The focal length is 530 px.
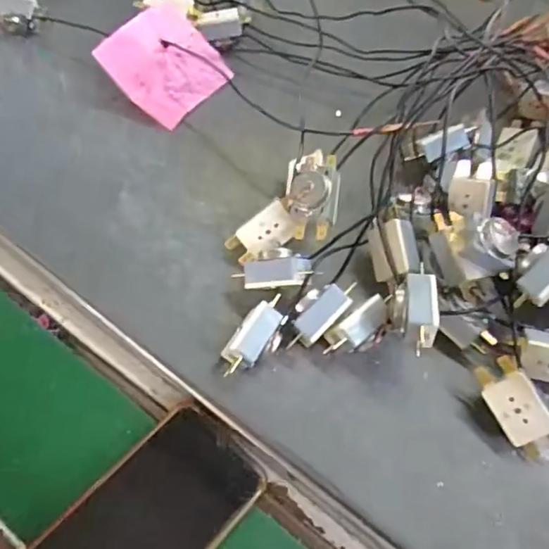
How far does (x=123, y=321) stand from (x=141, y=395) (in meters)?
0.053

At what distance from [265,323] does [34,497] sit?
0.597 ft

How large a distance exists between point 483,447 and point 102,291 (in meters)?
0.268

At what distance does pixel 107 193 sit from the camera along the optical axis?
1.342ft

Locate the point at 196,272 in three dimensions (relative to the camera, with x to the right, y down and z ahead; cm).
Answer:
(-5.6, -0.2, 37.8)

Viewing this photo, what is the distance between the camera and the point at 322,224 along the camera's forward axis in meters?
0.352

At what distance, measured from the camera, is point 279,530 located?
1.072ft

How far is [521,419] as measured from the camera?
314 millimetres

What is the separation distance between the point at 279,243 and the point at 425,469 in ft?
0.560

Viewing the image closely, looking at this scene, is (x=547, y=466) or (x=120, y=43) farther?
(x=120, y=43)

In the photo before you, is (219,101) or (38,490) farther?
(219,101)

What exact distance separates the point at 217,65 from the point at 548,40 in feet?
0.975

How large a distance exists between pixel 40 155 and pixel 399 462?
0.348 m

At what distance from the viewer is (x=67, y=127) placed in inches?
17.38

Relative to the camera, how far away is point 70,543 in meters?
0.418

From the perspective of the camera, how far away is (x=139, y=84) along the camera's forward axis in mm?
442

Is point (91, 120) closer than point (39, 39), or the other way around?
point (91, 120)

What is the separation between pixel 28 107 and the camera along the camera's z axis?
450 mm

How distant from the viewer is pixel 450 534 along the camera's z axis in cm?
30.2

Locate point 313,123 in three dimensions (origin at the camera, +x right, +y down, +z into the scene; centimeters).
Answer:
(3.5, -13.3, 47.2)

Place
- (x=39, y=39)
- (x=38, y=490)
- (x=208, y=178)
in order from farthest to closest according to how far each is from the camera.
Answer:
(x=39, y=39) > (x=208, y=178) > (x=38, y=490)

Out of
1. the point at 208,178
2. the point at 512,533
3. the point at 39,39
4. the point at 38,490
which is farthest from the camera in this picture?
the point at 39,39

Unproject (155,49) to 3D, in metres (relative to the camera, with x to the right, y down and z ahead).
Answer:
(-0.098, -0.186, 0.440)
